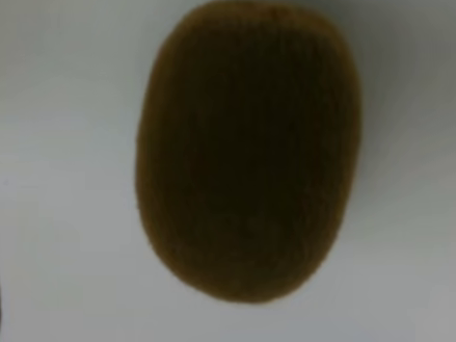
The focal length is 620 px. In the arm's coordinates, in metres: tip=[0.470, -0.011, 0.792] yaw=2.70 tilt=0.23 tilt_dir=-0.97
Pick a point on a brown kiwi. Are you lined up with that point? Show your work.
Brown kiwi: at (246, 149)
Spot straight below the gripper: (256, 206)
Gap right in the image ≈ -0.002 m
Gap up in the image ≈ 0.013 m
Image right, in the arm's axes = (cos(yaw), sin(yaw)) = (cos(2.70), sin(2.70)) = (-0.904, 0.427)
Image up, in the arm's axes = (-sin(yaw), cos(yaw)) = (-0.427, -0.904)
Move = gap right * image right + gap up * image up = -0.002 * (-0.904, 0.427) + 0.013 * (-0.427, -0.904) = (-0.004, -0.013) m
New position = tip + move = (0.470, -0.011) + (-0.004, -0.013) = (0.466, -0.024) m
Length of the move = sqrt((-0.004)^2 + (-0.013)^2) = 0.014 m
Lined up (within 0.02 m)? 0.014 < 0.02, so yes
